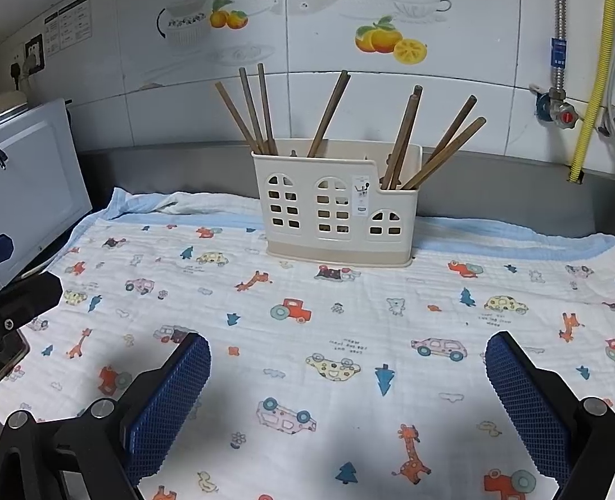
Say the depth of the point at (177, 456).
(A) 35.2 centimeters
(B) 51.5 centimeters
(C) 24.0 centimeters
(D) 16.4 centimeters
C
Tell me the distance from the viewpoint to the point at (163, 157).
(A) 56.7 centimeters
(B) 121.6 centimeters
A
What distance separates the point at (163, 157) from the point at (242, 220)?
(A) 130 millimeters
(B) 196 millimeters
B
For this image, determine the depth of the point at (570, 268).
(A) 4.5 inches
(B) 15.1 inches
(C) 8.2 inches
B
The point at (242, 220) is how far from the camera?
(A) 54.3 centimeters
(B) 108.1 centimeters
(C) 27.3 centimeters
A
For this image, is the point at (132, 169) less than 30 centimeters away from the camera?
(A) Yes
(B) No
B
